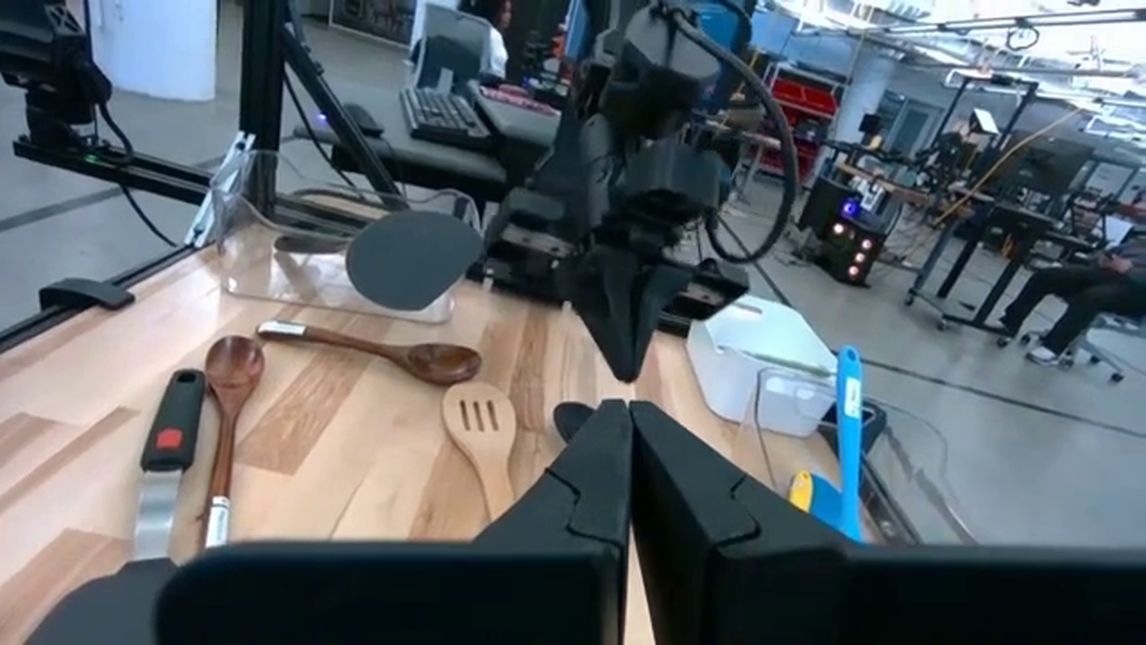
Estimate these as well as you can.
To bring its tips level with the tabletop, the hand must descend 10in.
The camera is 12in above the tabletop.
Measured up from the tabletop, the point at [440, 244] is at 4in.
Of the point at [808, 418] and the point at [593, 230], the point at [593, 230] is higher.
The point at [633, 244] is 8in above the tabletop.
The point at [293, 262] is 2in above the tabletop.
